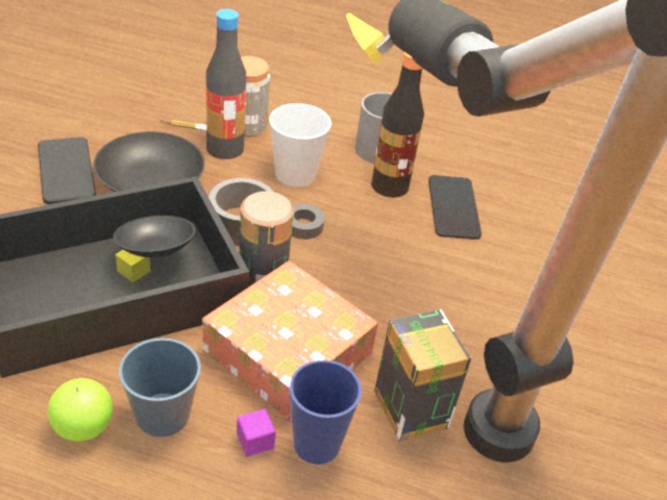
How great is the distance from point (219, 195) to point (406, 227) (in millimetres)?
278

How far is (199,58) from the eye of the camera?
1.515 m

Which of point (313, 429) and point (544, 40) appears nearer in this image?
point (544, 40)

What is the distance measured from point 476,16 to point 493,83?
1.064 metres

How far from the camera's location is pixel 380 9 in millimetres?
1738

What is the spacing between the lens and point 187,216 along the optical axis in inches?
45.85

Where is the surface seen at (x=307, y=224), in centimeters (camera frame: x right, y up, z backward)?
(-3.6, 3.6, -117.2)

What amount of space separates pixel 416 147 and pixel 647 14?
2.133 ft

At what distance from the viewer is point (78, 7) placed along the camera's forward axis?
63.44 inches

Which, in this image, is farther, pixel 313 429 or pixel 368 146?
pixel 368 146

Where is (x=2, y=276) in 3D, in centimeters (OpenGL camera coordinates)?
(-42.4, -3.4, -105.9)

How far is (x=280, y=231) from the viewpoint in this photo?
3.359 feet

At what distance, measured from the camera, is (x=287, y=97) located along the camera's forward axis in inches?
57.03

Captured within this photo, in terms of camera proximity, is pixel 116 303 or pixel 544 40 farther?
pixel 116 303

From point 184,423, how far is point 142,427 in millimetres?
46

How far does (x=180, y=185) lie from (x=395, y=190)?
33.1 cm

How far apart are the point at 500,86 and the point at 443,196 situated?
0.503m

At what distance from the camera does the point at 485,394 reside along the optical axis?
0.956 metres

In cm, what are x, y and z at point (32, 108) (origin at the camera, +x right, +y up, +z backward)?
(-49.0, 23.0, -134.5)

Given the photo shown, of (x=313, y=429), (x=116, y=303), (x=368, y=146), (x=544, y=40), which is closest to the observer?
(x=544, y=40)

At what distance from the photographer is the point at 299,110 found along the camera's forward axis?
125.6 cm

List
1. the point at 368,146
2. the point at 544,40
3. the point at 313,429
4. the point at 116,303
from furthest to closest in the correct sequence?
the point at 368,146, the point at 116,303, the point at 313,429, the point at 544,40

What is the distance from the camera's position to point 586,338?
3.571ft
